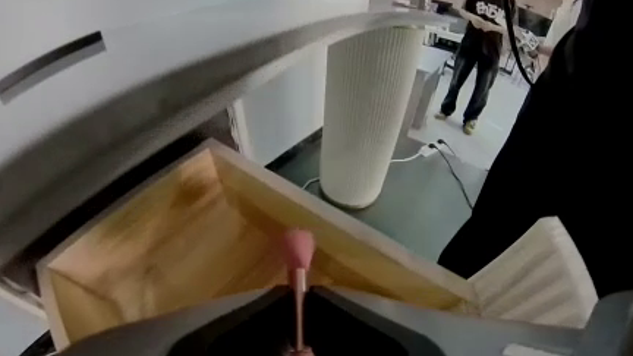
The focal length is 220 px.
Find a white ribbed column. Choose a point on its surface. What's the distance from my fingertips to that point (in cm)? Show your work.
Where the fingertips would meet: pixel (314, 282), depth ≈ 11.0 cm
White ribbed column: pixel (372, 69), depth ≈ 53.9 cm
Ahead = object depth - fingertip depth = 53.9 - 11.0 = 42.9 cm
Right of the fingertips ≈ 18.8 cm
Down from the fingertips ≈ -35.2 cm
Straight-line distance = √(ahead² + right² + down²) = √(42.9² + 18.8² + (-35.2)²) = 58.6 cm
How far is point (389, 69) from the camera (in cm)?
52.6
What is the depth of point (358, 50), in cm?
52.2
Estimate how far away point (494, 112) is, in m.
2.181
